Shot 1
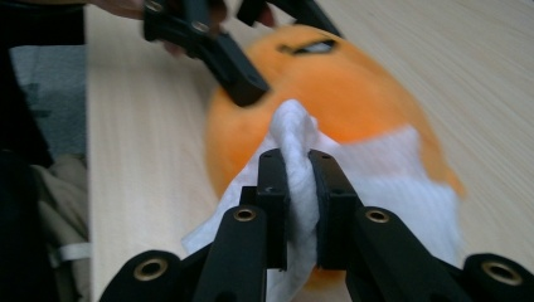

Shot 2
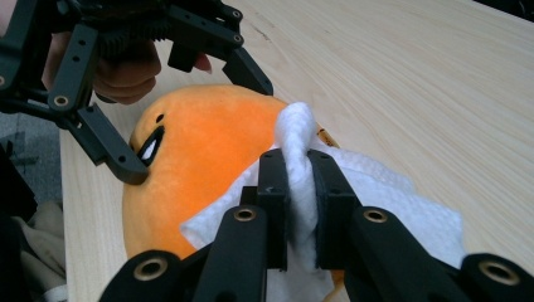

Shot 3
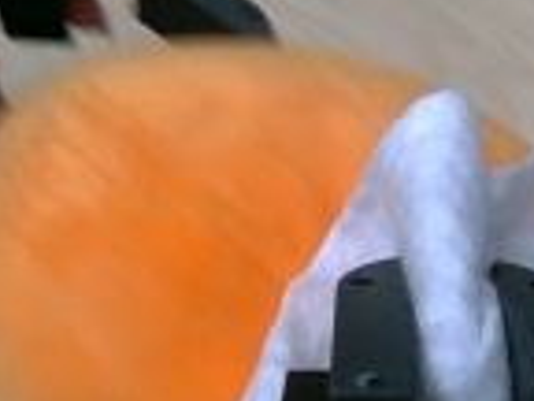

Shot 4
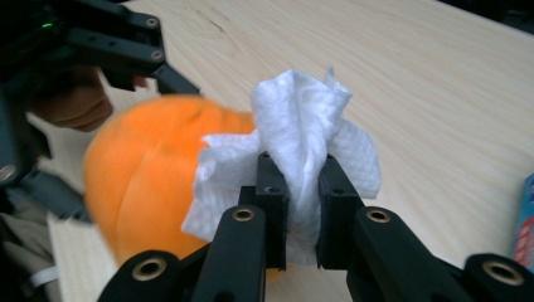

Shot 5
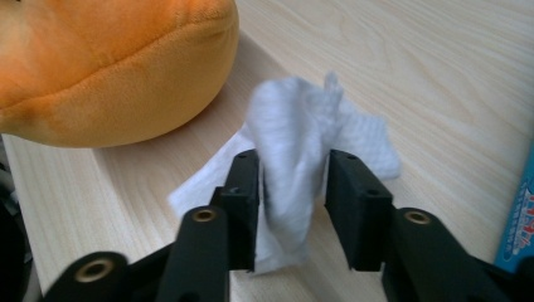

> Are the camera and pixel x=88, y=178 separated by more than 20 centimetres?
No
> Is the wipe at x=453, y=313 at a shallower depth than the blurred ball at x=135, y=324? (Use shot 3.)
Yes
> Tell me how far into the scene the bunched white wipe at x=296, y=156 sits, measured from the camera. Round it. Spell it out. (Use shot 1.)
Nine centimetres
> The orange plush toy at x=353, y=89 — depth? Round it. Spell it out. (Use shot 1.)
Thirteen centimetres
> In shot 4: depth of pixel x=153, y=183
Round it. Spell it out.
Twelve centimetres
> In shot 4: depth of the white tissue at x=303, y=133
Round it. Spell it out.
Nine centimetres
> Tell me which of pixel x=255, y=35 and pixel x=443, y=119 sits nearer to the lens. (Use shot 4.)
Pixel x=443, y=119
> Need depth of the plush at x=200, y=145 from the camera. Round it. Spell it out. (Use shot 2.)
Eleven centimetres
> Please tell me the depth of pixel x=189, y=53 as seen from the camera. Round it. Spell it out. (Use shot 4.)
Thirty-seven centimetres
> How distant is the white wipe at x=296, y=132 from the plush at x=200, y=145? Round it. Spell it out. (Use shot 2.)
Four centimetres
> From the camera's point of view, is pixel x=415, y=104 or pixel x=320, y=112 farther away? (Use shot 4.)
Pixel x=415, y=104
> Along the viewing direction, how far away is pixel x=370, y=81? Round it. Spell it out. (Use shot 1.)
Fourteen centimetres
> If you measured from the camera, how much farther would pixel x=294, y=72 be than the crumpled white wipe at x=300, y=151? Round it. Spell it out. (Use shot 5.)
Ten centimetres
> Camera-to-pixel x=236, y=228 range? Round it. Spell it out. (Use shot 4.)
Six centimetres
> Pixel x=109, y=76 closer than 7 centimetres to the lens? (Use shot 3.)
No
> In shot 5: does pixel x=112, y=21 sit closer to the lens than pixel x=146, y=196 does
Yes
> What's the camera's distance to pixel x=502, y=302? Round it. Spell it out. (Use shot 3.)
Nine centimetres
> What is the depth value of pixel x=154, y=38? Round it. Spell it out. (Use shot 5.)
Eleven centimetres
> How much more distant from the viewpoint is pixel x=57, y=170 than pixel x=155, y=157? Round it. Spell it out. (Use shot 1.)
Eleven centimetres
